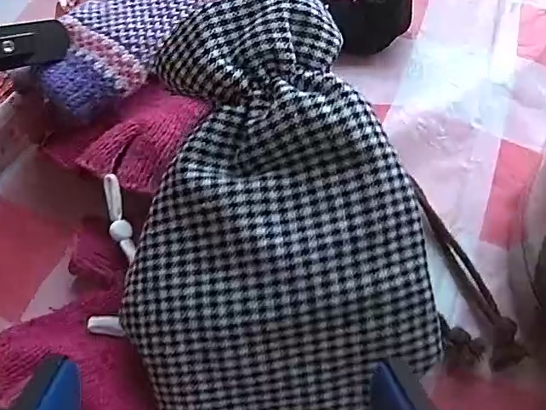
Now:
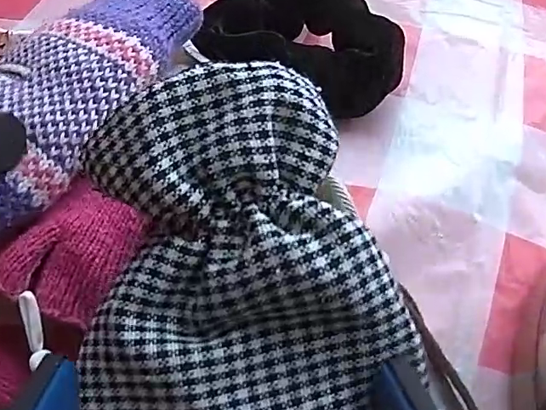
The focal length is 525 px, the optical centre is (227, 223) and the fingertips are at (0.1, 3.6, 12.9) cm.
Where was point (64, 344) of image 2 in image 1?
[138, 211]
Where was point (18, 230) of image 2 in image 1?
[105, 116]
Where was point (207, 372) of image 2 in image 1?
[247, 198]
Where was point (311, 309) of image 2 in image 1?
[326, 153]
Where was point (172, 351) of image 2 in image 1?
[221, 183]
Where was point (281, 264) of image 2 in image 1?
[302, 121]
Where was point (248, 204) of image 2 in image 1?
[275, 77]
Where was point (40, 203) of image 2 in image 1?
[121, 88]
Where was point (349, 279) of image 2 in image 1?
[353, 132]
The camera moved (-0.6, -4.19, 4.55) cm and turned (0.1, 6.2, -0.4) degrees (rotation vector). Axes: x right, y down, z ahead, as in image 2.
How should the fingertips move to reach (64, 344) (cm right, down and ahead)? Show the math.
In image 1: (138, 211)
Lens distortion: small
With the camera's turn undone = (138, 211) rotated by (-0.1, -6.2, 0.4) degrees = (78, 211)
Disparity in y = 211 − 344 = -133 px
Pixels from centre = 211 − 223 = -12 px
Depth = (focal length × move down − pixels from centre × move ahead) ÷ disparity = (525 × (-4.19) − (-12) × 4.55) ÷ (-133) = (-2199.75 − (-54.6)) ÷ (-133) = -2145.15 ÷ (-133) = 16.1 cm
Right of the camera ≈ -5.3 cm
Down from the camera ≈ 3.9 cm
Offset = (right, down, depth) − fingertips = (-5.3, 3.9, 16.1) − (0.1, 3.6, 12.9) = (-5.4, 0.3, 3.2) cm
Between the fingers? no
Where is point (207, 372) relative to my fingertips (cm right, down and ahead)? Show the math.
In image 1: (247, 198)
Lens distortion: small
With the camera's turn undone = (247, 198) rotated by (-0.1, -6.2, 0.4) degrees = (190, 199)
Disparity in y = 199 − 372 = -173 px
Pixels from centre = 199 − 223 = -24 px
Depth = (focal length × move down − pixels from centre × move ahead) ÷ disparity = (525 × (-4.19) − (-24) × 4.55) ÷ (-173) = (-2199.75 − (-109.2)) ÷ (-173) = -2090.55 ÷ (-173) = 12.1 cm
Right of the camera = (x − centre x) × depth ÷ focal length = (207 − 227) × 12.1 ÷ 525 = -0.5 cm
Down from the camera = (y − centre y) × depth ÷ focal length = (372 − 223) × 12.1 ÷ 525 = 3.4 cm
Offset = (right, down, depth) − fingertips = (-0.5, 3.4, 12.1) − (0.1, 3.6, 12.9) = (-0.6, -0.2, -0.8) cm
Between the fingers? yes
